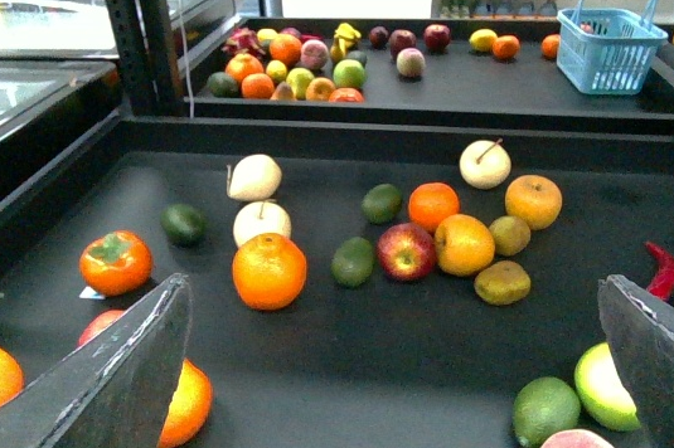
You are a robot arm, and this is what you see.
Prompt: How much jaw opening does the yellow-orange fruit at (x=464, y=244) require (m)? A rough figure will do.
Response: 0.08 m

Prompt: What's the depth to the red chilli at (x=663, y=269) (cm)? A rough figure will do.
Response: 71 cm

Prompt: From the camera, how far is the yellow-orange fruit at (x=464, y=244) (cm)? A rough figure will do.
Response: 70 cm

